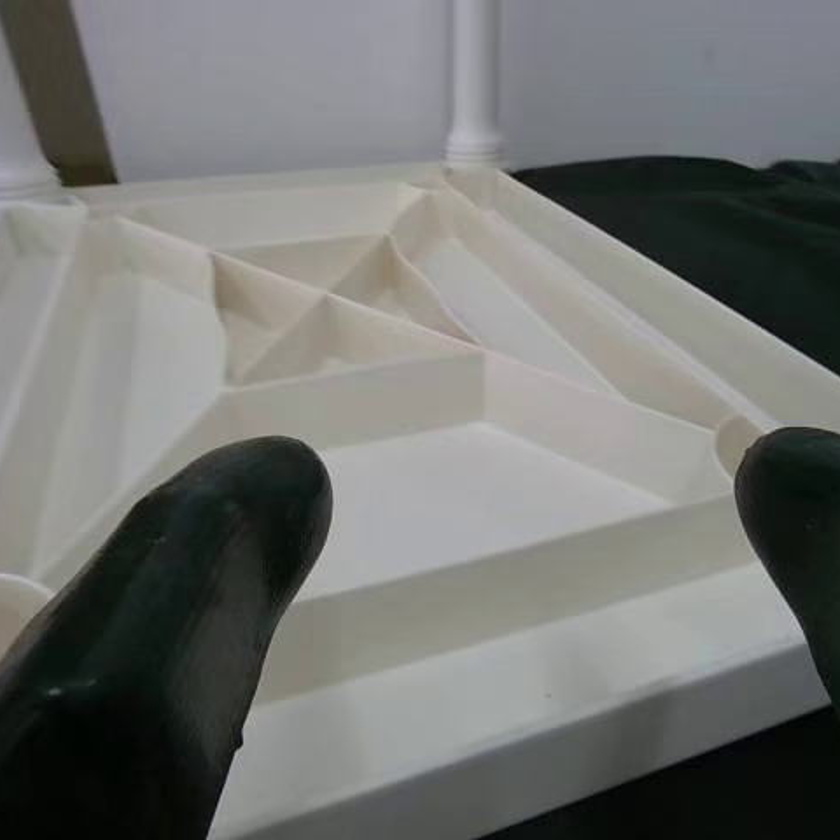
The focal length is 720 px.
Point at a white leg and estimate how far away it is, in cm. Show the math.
Location: (476, 139)
Opposite edges: (452, 84), (497, 84)
Size in pixels = 497 - 452 = 45 px
Real size ≈ 3.2 cm
Distance = focal length × real size / size in pixels = 720 × 3.2 / 45 = 51.2 cm
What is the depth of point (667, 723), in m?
0.15
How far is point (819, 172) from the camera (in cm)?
63.7
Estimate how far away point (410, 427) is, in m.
0.26
